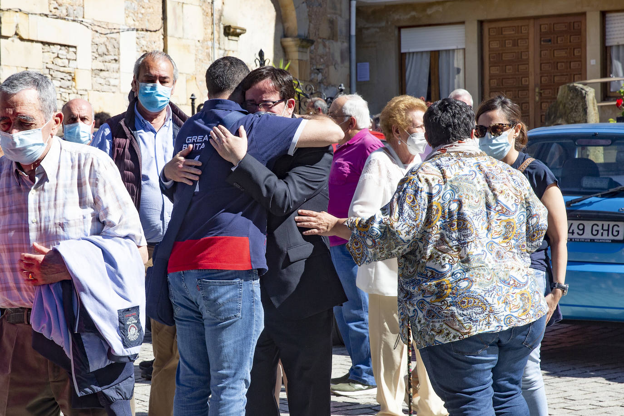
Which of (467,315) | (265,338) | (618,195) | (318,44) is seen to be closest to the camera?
(467,315)

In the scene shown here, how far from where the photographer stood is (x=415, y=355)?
11757 mm

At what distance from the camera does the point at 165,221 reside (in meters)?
8.91

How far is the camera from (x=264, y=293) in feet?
22.0

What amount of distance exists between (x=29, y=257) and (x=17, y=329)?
1.60 feet

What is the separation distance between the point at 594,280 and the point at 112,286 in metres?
5.65

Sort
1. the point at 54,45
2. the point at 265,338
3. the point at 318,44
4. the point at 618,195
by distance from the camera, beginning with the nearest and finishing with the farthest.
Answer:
the point at 265,338, the point at 618,195, the point at 54,45, the point at 318,44

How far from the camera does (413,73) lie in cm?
3994

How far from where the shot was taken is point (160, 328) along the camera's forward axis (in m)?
8.34

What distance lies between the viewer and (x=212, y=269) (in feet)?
19.7

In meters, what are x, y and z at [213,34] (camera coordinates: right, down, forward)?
(-1.85, -3.27, 27.93)

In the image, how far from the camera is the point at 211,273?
6024 mm

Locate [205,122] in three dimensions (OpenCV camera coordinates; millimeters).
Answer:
(-458, -368, 6405)

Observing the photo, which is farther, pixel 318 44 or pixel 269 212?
pixel 318 44

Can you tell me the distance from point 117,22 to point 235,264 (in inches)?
722

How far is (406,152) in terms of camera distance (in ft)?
30.0

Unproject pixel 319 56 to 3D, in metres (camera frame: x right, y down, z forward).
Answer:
(0.18, -3.56, 34.69)

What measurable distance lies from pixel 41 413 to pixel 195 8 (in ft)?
70.7

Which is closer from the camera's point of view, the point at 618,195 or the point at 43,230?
the point at 43,230

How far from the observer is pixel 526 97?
37654 millimetres

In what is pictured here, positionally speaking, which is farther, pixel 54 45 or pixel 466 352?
pixel 54 45

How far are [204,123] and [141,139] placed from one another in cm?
267

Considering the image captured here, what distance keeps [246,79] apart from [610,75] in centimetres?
3070
